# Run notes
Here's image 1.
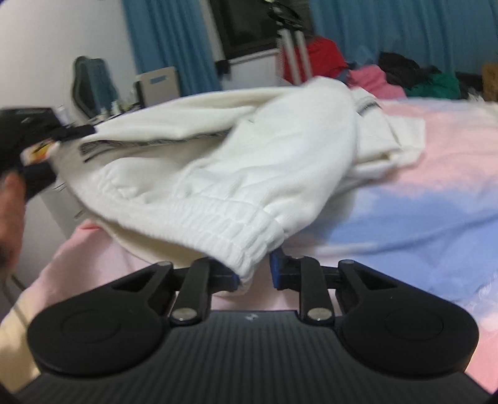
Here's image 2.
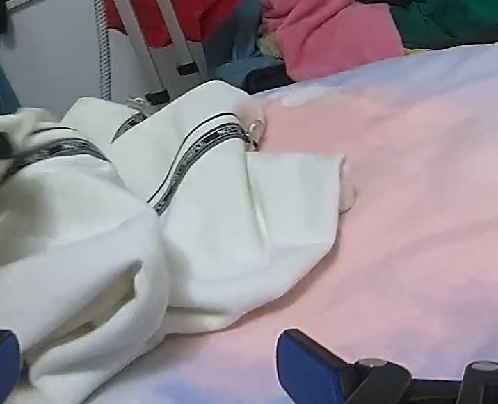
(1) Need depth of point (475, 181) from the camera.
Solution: 0.324 m
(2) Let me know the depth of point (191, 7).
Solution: 1.252 m
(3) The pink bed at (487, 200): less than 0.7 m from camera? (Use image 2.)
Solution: yes
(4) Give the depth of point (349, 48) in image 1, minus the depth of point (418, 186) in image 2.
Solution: 0.905 m
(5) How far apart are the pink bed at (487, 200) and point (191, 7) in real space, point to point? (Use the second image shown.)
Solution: 1.108 m
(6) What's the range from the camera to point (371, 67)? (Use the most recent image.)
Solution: 0.529 m
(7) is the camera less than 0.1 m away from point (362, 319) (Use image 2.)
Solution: no
